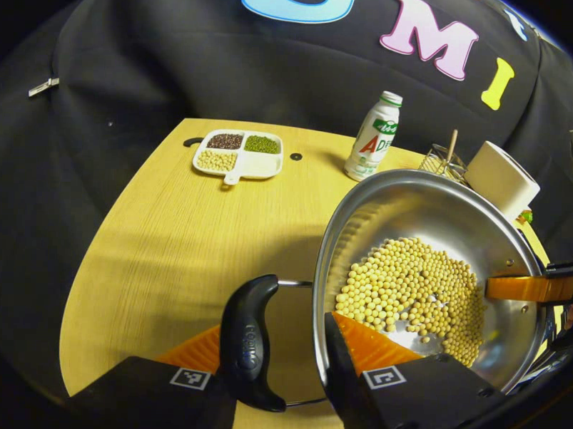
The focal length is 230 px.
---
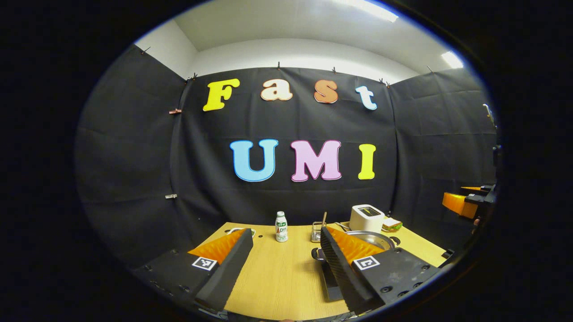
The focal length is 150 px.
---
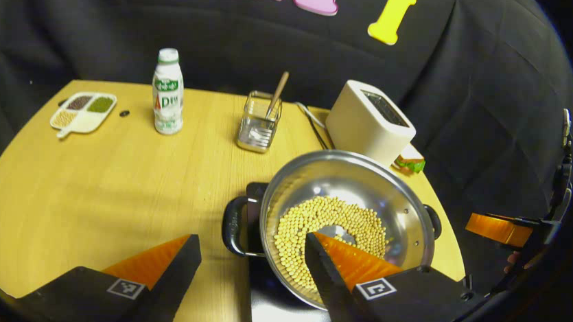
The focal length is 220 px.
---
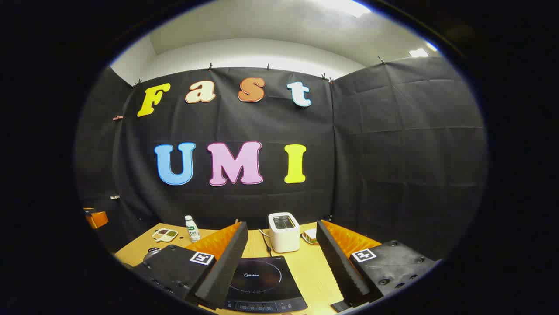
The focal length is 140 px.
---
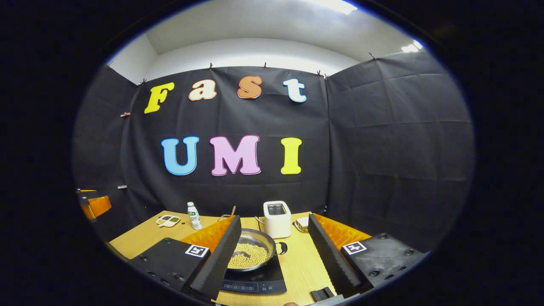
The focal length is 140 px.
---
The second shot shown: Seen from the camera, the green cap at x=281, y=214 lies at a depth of 68 centimeters.
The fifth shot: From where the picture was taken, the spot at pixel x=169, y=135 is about 86 centimeters away.
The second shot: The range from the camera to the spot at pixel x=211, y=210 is 88 centimeters.
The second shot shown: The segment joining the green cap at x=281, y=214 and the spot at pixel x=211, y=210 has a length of 56 centimeters.
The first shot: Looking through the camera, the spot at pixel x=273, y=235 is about 30 centimeters away.
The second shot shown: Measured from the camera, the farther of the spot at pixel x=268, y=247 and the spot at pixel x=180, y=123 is the spot at pixel x=180, y=123.
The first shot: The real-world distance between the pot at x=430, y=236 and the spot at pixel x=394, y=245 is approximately 6 centimeters.
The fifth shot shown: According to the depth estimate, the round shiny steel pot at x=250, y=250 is 42 centimeters from the camera.
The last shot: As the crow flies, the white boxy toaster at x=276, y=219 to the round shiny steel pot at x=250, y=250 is 21 centimeters.
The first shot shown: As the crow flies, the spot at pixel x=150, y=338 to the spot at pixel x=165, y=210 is 20 centimeters.
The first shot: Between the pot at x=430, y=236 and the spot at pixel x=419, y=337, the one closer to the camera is the spot at pixel x=419, y=337.
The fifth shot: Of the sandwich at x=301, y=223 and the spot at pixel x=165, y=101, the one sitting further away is the spot at pixel x=165, y=101.
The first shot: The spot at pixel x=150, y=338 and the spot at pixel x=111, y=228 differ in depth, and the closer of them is the spot at pixel x=150, y=338.
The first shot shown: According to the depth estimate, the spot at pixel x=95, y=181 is 52 centimeters from the camera.
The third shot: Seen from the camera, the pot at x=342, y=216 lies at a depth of 35 centimeters.
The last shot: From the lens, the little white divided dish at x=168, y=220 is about 63 centimeters away.
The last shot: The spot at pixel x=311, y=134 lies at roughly 116 centimeters from the camera.
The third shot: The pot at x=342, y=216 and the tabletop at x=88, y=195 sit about 44 centimeters from each other.
